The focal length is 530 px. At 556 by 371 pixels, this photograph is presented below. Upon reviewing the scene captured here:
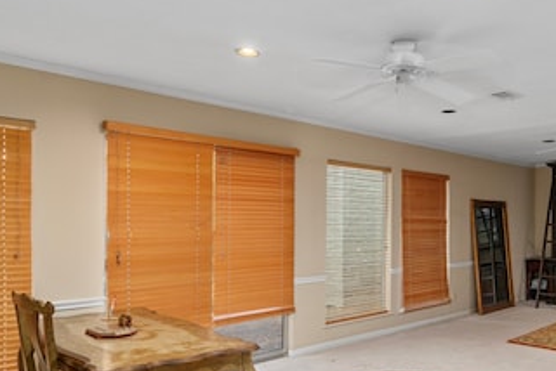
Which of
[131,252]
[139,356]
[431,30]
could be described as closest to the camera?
[139,356]

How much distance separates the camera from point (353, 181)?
579 centimetres

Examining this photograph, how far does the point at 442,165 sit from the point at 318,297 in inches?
105

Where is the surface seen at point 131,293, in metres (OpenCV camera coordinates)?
(-1.06, 0.82, 4.04)

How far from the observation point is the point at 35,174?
3.75m

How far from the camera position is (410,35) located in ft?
9.49

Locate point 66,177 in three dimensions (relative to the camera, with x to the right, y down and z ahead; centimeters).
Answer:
(-141, -4, 387)

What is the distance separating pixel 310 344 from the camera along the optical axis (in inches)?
202

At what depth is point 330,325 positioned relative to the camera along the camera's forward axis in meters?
5.35

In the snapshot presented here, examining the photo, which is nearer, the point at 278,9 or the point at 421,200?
the point at 278,9

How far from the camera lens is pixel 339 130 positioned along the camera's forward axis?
5528 millimetres

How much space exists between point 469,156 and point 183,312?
4.74m

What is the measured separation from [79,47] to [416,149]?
410cm

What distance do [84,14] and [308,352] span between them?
3.53 m

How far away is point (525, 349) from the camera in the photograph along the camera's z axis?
4976mm

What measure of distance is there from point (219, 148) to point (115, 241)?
117 cm

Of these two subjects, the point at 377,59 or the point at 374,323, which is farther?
the point at 374,323

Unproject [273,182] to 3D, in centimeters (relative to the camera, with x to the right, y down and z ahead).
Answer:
(-1, -1, 493)

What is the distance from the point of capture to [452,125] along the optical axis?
5.32 metres

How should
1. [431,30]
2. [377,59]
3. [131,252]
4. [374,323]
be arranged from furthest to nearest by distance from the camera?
[374,323] > [131,252] > [377,59] > [431,30]

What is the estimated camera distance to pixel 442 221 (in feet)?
21.9

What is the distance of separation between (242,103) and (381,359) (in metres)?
2.66
